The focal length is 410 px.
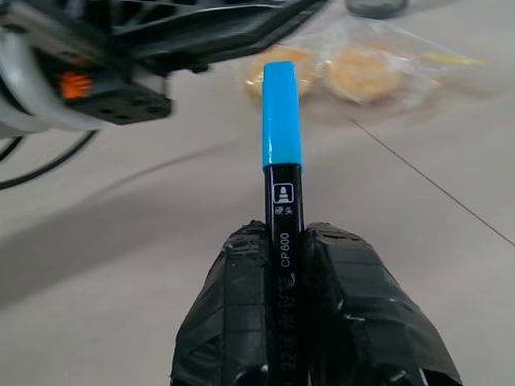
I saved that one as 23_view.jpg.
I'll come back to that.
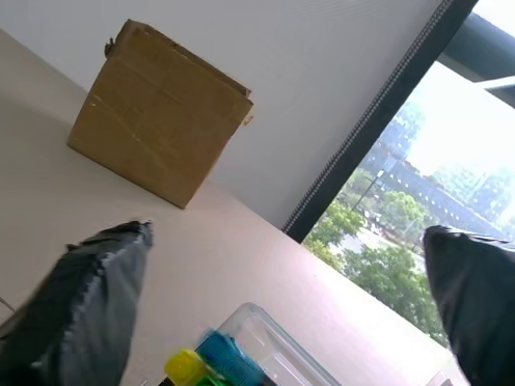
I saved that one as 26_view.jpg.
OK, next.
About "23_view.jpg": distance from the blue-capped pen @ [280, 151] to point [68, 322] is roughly 0.17 m
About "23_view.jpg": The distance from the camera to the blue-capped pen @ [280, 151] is 0.10 m.
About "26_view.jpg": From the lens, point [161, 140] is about 0.41 m away.
